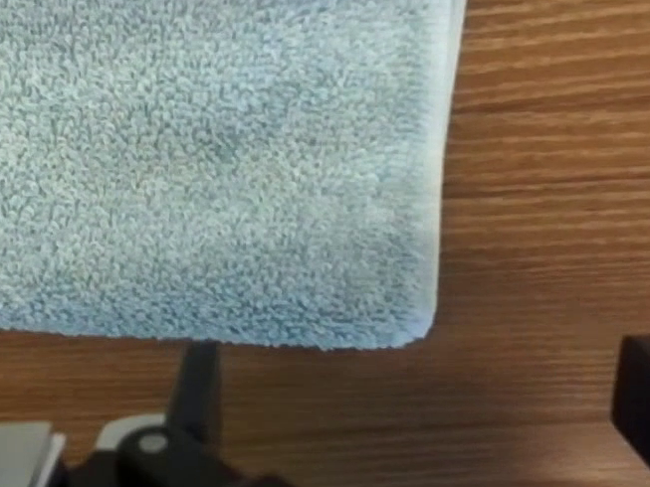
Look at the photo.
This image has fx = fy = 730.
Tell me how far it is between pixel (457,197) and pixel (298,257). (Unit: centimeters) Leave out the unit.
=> 5.2
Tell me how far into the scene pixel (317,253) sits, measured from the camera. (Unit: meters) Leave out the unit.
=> 0.197
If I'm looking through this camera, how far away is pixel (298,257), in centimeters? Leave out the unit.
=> 19.7
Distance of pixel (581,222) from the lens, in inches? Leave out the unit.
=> 8.5
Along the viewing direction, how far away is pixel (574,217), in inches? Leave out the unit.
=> 8.5
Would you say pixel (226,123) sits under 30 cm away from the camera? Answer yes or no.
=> Yes.
